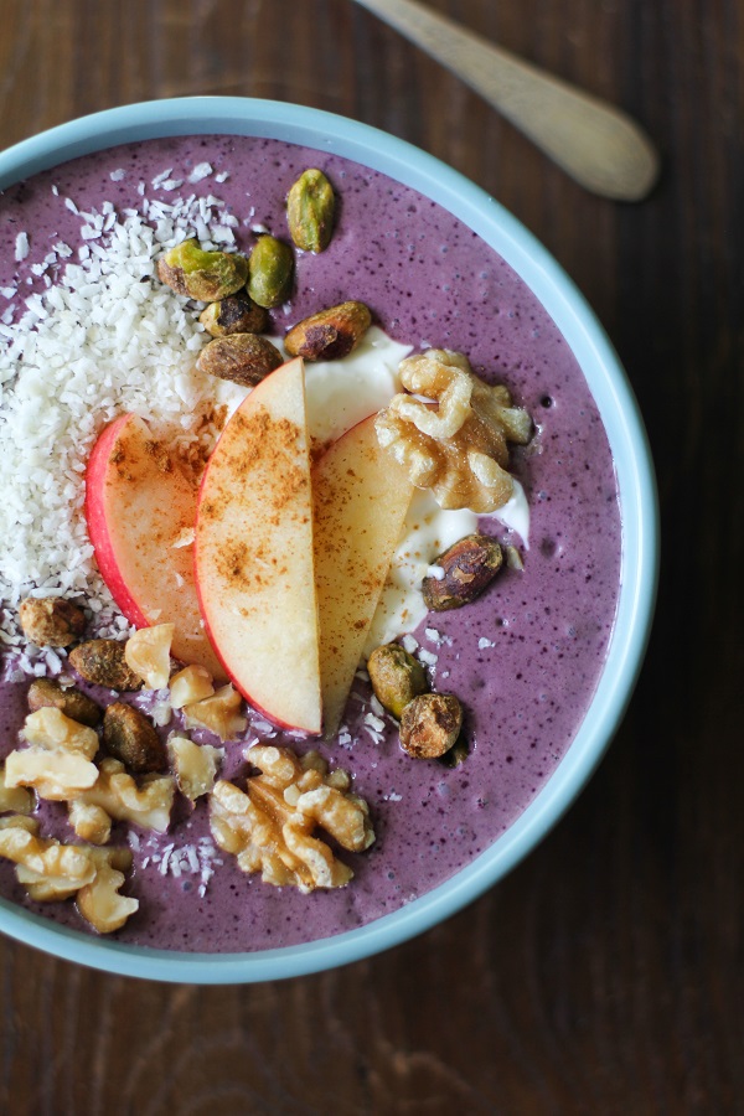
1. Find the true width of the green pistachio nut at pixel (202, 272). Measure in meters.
0.008
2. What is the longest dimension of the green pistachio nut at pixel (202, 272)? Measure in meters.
0.015
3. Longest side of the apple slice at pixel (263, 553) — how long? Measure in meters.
0.057
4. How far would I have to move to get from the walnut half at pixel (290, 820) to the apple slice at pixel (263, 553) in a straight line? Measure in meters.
0.045
